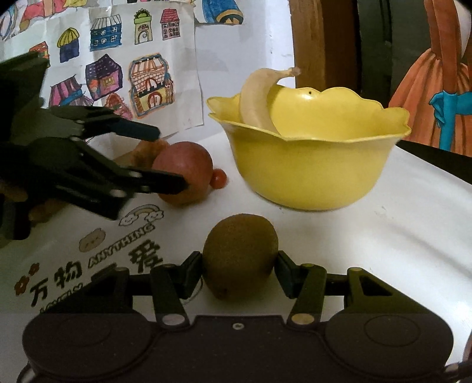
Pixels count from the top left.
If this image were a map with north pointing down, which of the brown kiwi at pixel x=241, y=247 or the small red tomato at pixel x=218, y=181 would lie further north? The brown kiwi.
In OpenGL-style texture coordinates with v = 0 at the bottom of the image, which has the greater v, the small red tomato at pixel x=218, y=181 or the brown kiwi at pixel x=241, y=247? The small red tomato.
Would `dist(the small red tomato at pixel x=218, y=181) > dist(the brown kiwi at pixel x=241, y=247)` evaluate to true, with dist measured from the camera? Yes.
